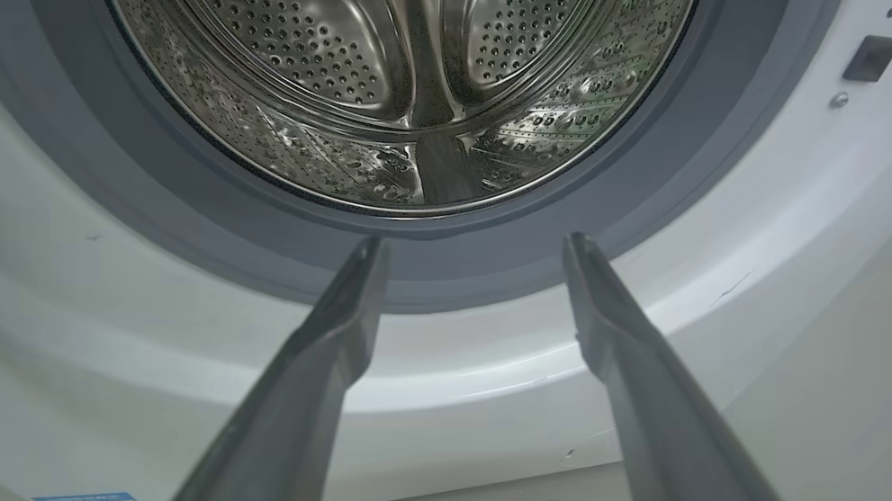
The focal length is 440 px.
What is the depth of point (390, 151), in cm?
57.0
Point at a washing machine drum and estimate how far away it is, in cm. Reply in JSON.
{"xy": [306, 79], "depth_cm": 55.5}
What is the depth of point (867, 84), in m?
0.219
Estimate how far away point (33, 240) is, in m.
0.191
